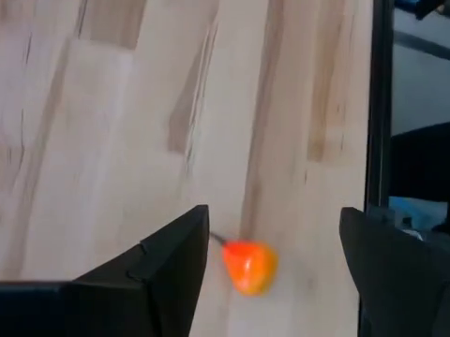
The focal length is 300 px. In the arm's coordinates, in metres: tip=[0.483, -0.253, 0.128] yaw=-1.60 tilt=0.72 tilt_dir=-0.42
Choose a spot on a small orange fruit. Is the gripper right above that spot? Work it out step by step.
Small orange fruit: at (249, 267)
Going straight down, the gripper lands at: (213, 243)
Offset right in the image ≈ 0.017 m
Offset up in the image ≈ -0.014 m
Image right, in the arm's axes = (cos(yaw), sin(yaw)) = (cos(-1.60), sin(-1.60)) = (-0.029, -1.000)
Image up, in the arm's axes = (-sin(yaw), cos(yaw)) = (1.000, -0.029)
Move = offset right × image right + offset up × image up = 0.017 × (-0.029, -1.000) + (-0.014) × (1.000, -0.029) = (-0.014, -0.017) m
Goal = tip + move = (0.483, -0.253) + (-0.014, -0.017) = (0.469, -0.270) m
Length of the move = √((-0.014)² + (-0.017)²) = 0.022 m
Lined up (within 0.02 m)? 0.022 ≥ 0.02, so no
